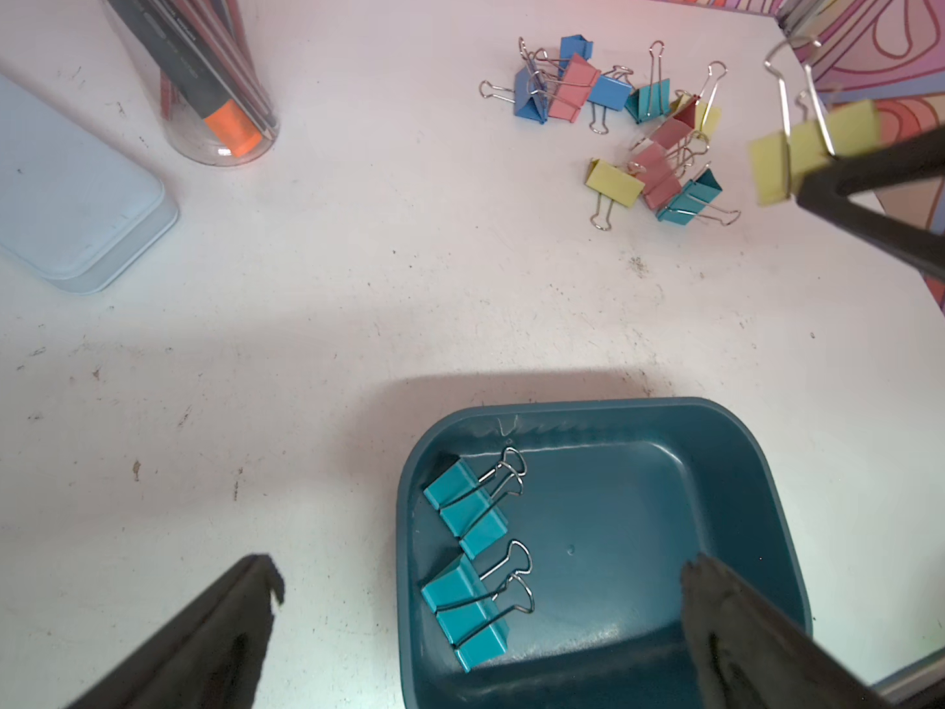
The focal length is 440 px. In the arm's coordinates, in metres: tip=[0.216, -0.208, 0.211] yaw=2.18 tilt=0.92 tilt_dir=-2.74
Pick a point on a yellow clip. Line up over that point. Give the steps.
Yellow clip: at (609, 178)
Where the gripper would land: (402, 563)
Offset right in the picture ≈ 0.182 m
Offset up in the picture ≈ 0.306 m
Picture right, in the arm's axes = (cos(yaw), sin(yaw)) = (cos(2.18), sin(2.18)) = (-0.572, 0.820)
Picture up, in the arm's axes = (-sin(yaw), cos(yaw)) = (-0.820, -0.572)
Move = offset right * picture right + offset up * picture up = 0.182 * (-0.572, 0.820) + 0.306 * (-0.820, -0.572) = (-0.355, -0.026) m
New position = tip + move = (0.216, -0.208) + (-0.355, -0.026) = (-0.139, -0.234) m
Distance to move = sqrt((-0.355)^2 + (-0.026)^2) = 0.356 m
Already lined up (within 0.02 m)? 0.356 >= 0.02, so no
